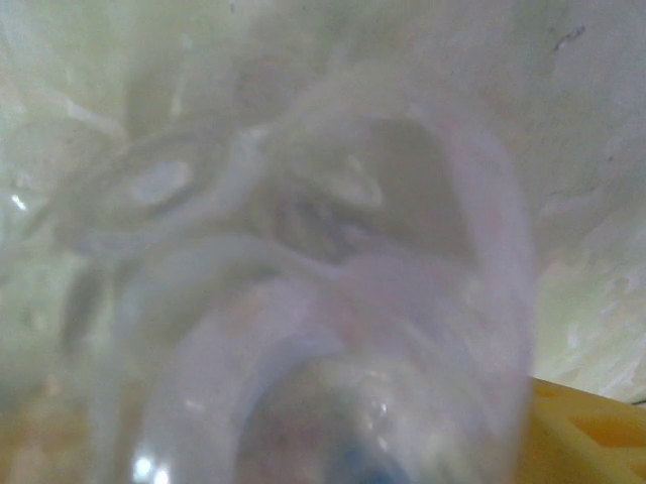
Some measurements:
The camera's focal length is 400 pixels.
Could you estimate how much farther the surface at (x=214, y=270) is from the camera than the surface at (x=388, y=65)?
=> Approx. 2.3 centimeters.
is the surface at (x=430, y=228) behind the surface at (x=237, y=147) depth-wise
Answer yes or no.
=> Yes.
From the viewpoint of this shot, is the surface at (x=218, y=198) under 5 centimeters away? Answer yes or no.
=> No.
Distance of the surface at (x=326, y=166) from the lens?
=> Approx. 7.9 centimeters.
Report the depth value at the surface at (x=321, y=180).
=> Approx. 8.1 centimeters.
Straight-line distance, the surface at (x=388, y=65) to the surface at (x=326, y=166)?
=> Approx. 2.2 centimeters.
